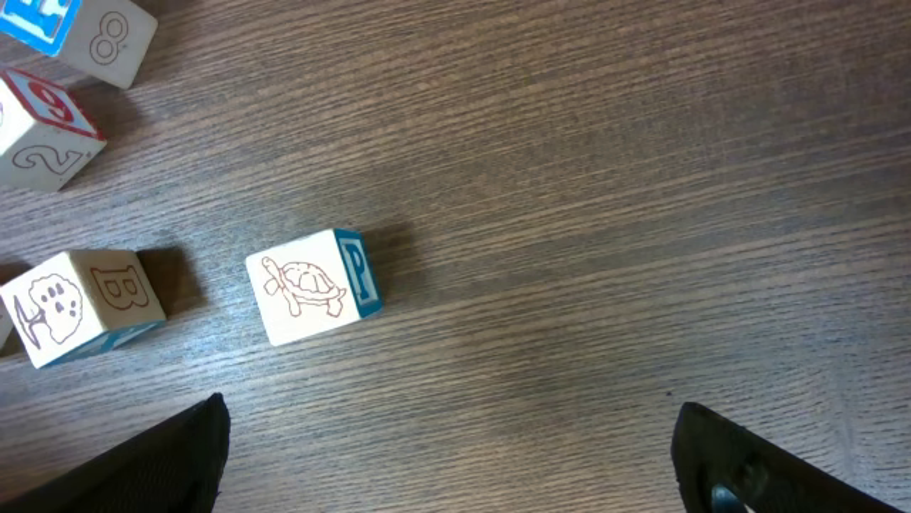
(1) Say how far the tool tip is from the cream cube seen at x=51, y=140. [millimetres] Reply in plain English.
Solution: The Euclidean distance from the gripper fingertips to the cream cube seen at x=51, y=140 is 174 millimetres.
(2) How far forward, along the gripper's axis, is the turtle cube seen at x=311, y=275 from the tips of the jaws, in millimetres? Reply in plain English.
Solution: The turtle cube seen at x=311, y=275 lies ahead of the gripper tips, along the gripper axis, by 54 millimetres.
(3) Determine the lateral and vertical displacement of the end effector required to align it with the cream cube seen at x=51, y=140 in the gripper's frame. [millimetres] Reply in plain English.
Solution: To line the gripper up with the cream cube seen at x=51, y=140 in its own frame, it should move 142 millimetres to the left and 41 millimetres up.
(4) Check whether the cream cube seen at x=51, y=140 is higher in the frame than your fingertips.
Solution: Yes.
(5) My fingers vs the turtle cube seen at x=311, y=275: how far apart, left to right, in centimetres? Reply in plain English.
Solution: The lateral shift required before the jaws line up with the turtle cube seen at x=311, y=275 is 4.3 centimetres to the left.
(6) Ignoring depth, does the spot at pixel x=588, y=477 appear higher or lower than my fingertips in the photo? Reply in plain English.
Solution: In the photo, the spot at pixel x=588, y=477 appears lower than the fingertips.
